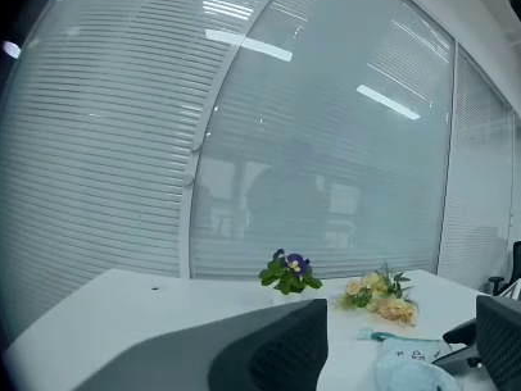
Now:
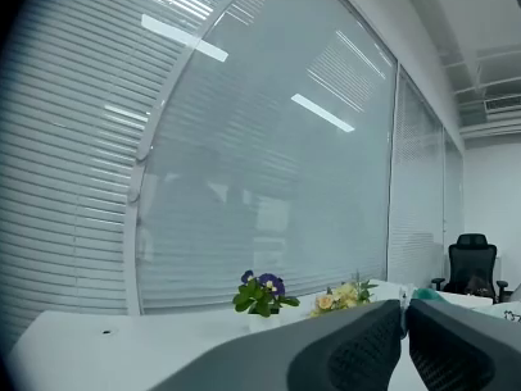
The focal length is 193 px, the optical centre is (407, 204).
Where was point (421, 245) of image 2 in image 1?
[483, 239]
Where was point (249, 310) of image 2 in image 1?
[274, 286]
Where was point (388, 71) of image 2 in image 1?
[446, 52]
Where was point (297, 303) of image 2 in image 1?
[318, 285]
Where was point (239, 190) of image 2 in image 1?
[289, 175]
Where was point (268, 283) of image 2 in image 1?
[294, 263]
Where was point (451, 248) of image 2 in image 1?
[516, 245]
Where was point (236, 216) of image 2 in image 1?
[286, 198]
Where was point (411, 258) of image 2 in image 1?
[468, 252]
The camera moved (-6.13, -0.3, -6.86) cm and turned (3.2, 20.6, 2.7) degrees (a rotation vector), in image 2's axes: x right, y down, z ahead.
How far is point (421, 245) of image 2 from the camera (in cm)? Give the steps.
In image 1: (483, 239)
Lens distortion: small
Without the rotation = (483, 239) rotated by (-3.2, -20.6, -2.7) degrees = (412, 246)
Disparity in x = 412 − 421 = -9 px, too small to triangulate
Estimated depth ≈ 154.9 cm
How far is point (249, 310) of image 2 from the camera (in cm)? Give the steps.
In image 1: (274, 286)
Lens distortion: too large to triangulate
Estimated depth ≈ 29.4 cm
